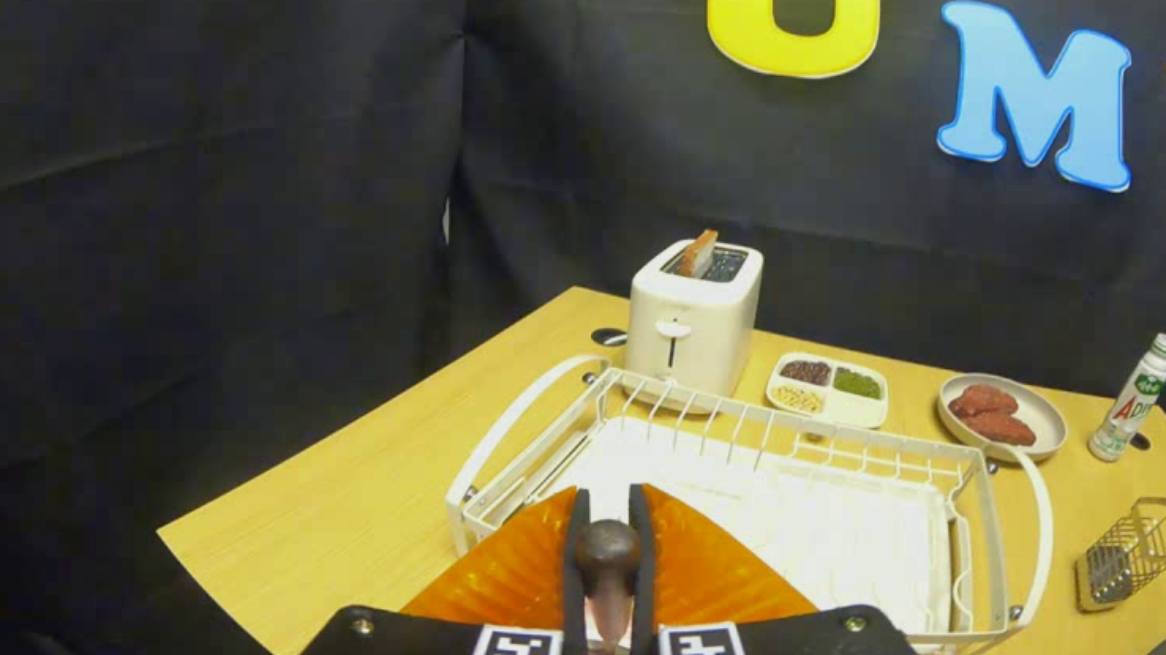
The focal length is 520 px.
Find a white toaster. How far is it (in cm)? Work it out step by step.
Location: (689, 311)
Edges: (630, 304), (752, 324)
Size in the image = sqrt((752 - 630)^2 + (324 - 304)^2) = 124 px
Physical size: about 13.5 cm
Depth = focal length * physical size / size in the image = 520 * 13.5 / 124 = 56.6 cm
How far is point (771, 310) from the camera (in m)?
0.864
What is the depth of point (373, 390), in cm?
95.2
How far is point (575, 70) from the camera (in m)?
0.866
